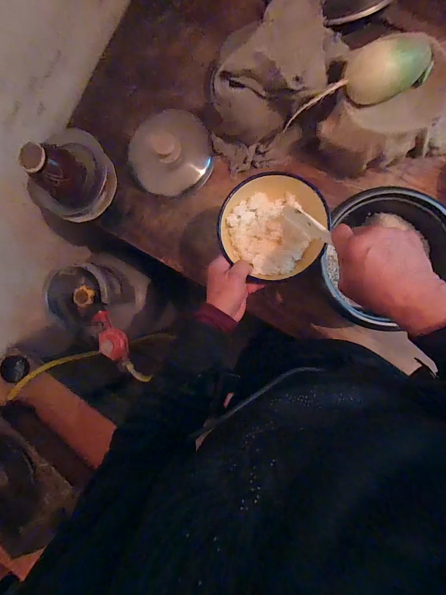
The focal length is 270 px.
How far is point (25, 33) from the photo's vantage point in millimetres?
567

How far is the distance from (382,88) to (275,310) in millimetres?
417

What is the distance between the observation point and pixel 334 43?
495 millimetres

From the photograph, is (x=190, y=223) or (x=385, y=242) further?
(x=190, y=223)

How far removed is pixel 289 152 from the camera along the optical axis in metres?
0.57

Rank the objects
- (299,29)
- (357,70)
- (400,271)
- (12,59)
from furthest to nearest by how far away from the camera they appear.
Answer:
(12,59)
(299,29)
(357,70)
(400,271)

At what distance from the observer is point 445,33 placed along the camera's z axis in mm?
575

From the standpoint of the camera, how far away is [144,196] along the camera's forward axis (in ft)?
2.11

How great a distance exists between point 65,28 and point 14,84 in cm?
17.1

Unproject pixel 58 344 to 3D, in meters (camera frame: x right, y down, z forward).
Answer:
(-0.644, 0.183, 1.048)

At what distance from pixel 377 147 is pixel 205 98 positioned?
0.40 m

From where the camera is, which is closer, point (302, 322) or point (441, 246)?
point (441, 246)

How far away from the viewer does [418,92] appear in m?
0.45

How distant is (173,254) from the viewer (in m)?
0.62

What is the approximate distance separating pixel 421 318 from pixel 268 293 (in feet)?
1.07

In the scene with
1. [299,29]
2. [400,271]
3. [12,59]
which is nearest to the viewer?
[400,271]

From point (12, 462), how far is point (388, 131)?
51.59 inches

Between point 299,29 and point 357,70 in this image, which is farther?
point 299,29

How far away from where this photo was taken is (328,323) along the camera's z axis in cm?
55.7

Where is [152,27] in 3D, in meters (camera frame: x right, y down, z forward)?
(-0.155, -0.594, 0.591)

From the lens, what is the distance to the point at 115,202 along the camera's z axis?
2.130 ft

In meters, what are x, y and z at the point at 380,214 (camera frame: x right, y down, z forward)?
(0.296, -0.156, 0.505)

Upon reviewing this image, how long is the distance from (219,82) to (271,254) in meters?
0.33
